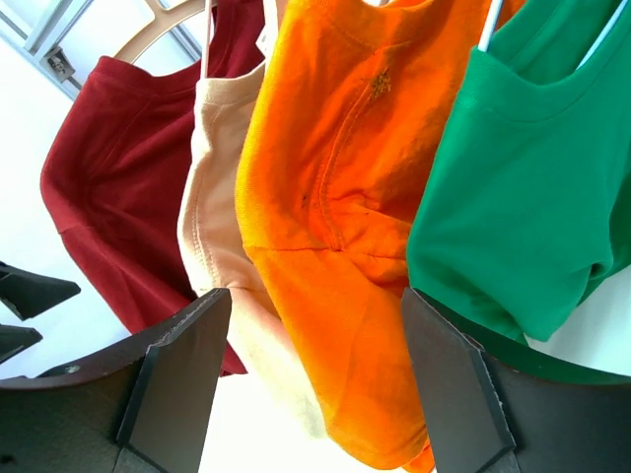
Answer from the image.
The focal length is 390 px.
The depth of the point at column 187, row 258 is 10 in.
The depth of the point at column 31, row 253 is 28 in.
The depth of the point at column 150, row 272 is 13 in.
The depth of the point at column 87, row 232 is 12 in.
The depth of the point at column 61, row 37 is 23 in.
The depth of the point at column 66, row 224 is 12 in.
